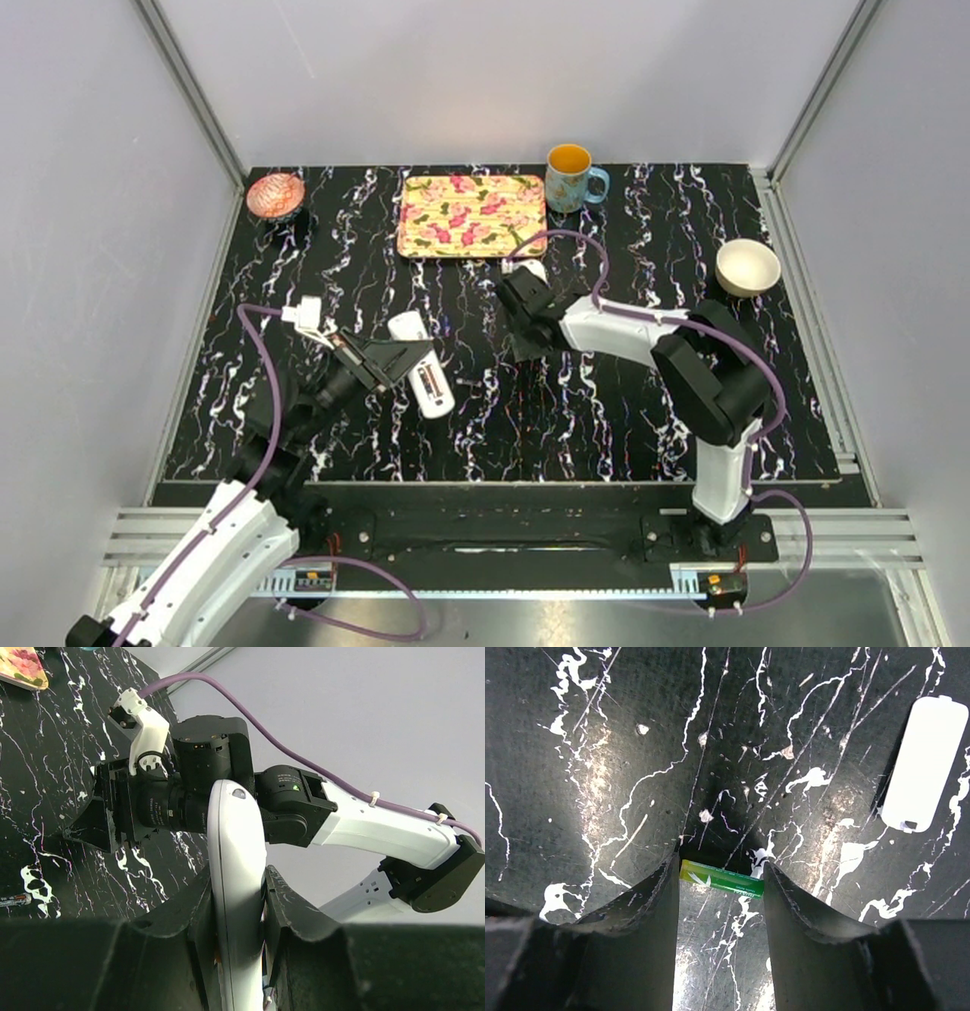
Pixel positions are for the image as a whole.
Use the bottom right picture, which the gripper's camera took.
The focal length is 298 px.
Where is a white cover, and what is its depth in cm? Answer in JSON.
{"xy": [925, 761], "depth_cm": 13.9}
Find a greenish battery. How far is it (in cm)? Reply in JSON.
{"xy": [721, 879], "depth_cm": 15.0}
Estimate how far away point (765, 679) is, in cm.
12.8
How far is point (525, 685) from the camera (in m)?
0.12
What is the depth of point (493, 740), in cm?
12.9
